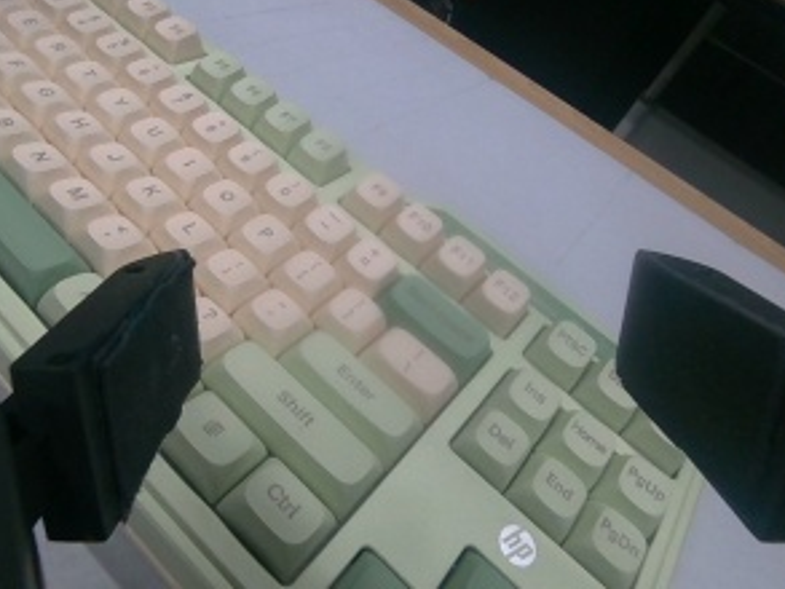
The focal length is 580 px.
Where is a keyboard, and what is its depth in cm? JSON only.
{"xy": [413, 445], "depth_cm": 15.5}
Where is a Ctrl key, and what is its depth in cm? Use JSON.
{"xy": [271, 510], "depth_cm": 12.7}
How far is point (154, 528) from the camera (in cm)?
12.7
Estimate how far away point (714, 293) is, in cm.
7.9
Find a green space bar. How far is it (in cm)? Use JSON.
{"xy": [14, 236], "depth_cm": 15.3}
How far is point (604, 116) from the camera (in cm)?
157.7
